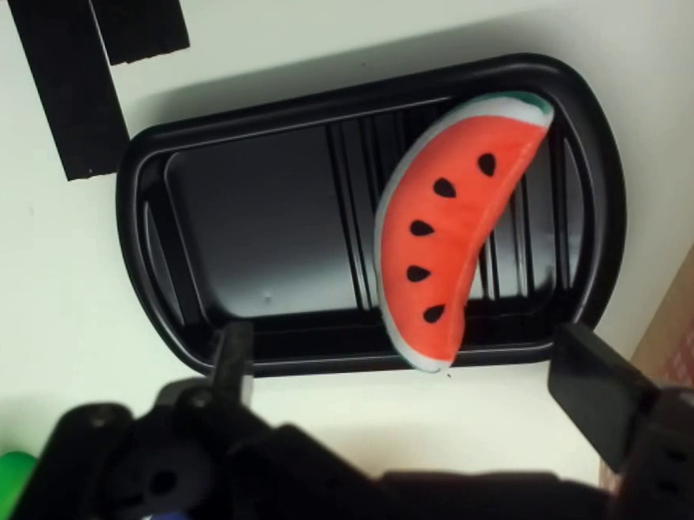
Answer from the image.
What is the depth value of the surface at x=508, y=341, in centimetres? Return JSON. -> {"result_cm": 31.1}
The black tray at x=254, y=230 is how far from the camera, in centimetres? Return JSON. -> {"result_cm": 33.5}
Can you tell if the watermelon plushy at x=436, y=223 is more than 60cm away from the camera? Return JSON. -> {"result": false}
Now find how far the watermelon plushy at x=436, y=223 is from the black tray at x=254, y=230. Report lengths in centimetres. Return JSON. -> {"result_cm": 11.7}
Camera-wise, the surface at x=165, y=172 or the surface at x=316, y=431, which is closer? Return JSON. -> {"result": "surface at x=165, y=172"}
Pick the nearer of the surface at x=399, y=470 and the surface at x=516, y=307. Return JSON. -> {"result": "surface at x=516, y=307"}
